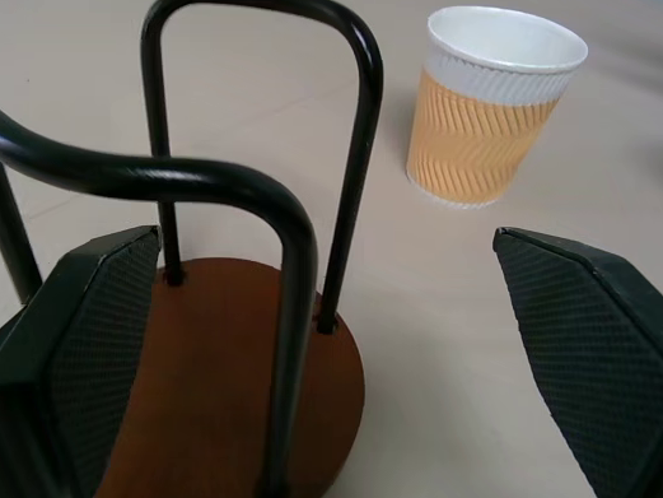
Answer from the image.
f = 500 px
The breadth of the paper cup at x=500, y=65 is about 6.5 centimetres.
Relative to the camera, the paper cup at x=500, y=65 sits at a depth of 21.5 centimetres.
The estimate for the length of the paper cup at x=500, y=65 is 10.2 centimetres.
